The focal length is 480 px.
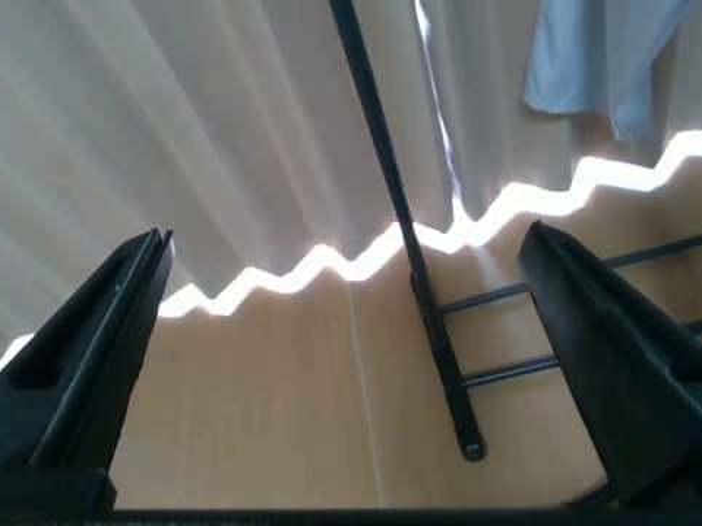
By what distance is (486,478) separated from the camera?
73.7 centimetres

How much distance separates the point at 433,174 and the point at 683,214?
0.471m

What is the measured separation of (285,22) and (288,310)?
0.588m

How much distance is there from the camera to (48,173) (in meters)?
0.828

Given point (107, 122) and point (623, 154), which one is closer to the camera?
point (107, 122)

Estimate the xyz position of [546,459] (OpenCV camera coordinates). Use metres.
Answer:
(0.290, 0.295, 0.737)

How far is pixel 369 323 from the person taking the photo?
97.9 cm

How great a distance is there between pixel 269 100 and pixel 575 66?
490 mm

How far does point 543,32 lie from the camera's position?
0.748 m

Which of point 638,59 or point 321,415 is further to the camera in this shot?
point 321,415

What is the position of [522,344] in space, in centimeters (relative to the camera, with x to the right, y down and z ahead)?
(30.0, 14.3, 86.7)

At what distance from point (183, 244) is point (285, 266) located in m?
0.238

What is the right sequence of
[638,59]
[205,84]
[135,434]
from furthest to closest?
[135,434]
[205,84]
[638,59]

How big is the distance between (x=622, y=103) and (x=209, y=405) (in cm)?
89.6

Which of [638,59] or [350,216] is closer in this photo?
[638,59]

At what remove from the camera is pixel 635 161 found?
3.296ft

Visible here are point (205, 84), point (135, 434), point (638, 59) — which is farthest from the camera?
point (135, 434)

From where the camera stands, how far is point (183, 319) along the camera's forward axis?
113.0 centimetres

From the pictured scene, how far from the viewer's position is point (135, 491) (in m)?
0.905

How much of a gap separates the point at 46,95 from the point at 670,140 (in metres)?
1.152

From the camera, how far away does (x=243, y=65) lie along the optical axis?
0.758m

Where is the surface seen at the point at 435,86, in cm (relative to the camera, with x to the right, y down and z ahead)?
(13.8, -29.7, 81.4)

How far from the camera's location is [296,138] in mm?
860
